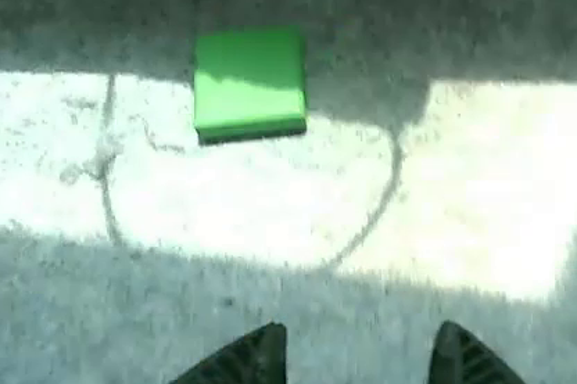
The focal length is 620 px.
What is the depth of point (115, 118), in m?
0.212
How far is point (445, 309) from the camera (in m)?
0.178
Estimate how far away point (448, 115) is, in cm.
20.0
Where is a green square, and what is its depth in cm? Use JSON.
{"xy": [247, 79], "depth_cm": 20.2}
